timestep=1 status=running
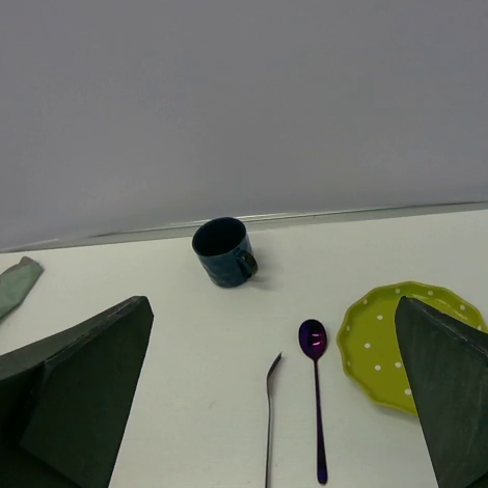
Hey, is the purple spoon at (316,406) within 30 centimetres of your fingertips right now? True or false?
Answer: False
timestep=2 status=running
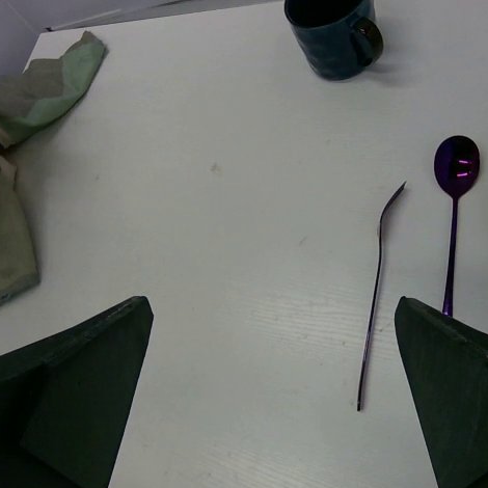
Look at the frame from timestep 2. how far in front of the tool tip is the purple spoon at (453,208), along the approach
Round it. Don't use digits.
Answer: Nineteen centimetres
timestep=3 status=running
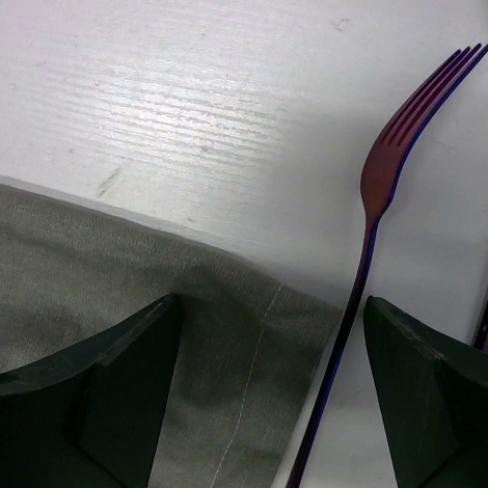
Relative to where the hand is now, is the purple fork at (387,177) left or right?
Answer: Right
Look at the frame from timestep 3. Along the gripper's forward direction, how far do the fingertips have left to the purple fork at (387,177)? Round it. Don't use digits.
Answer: Three centimetres
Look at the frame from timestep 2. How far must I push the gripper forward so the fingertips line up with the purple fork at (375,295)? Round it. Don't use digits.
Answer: Thirteen centimetres
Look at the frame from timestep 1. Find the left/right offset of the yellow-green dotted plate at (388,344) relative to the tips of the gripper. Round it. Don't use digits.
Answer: Sixteen centimetres right
